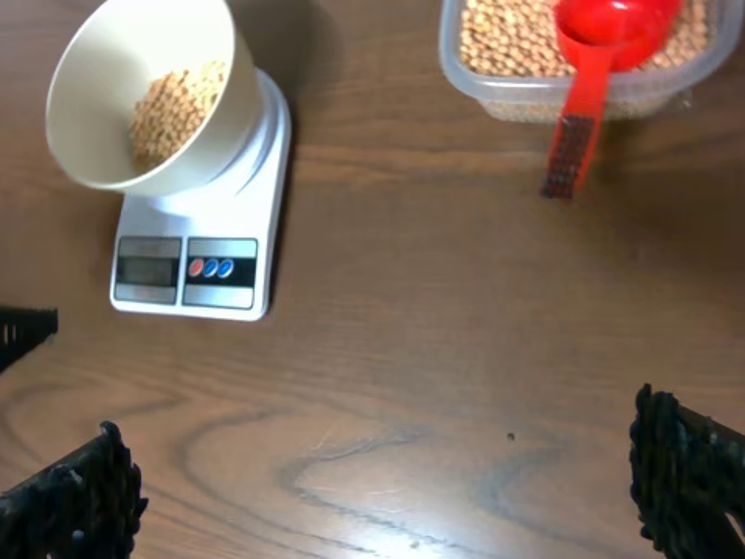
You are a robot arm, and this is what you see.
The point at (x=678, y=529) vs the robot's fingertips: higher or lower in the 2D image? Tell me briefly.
In the 2D image, the point at (x=678, y=529) appears lower than the robot's fingertips.
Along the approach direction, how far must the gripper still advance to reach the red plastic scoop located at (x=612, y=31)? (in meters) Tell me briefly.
Roughly 0.255 m.
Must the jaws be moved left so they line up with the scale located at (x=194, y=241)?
yes
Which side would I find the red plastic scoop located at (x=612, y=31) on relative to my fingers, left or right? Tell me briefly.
The red plastic scoop located at (x=612, y=31)? right.
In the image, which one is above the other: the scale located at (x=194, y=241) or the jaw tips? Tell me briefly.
The scale located at (x=194, y=241) appears above the jaw tips in the image.
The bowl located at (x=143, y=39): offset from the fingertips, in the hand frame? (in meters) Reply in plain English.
To get to the bowl located at (x=143, y=39): 0.183 m to the left, 0.078 m up and 0.377 m forward.
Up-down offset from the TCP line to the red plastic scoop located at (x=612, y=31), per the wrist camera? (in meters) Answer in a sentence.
That's 0.080 m up, gripper frame.
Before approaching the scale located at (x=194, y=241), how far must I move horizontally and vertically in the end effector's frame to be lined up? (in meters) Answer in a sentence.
To line the gripper up with the scale located at (x=194, y=241) in its own frame, it should move 0.138 m to the left and 0.071 m down.
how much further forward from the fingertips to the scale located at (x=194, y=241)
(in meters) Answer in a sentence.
It's 0.306 m.
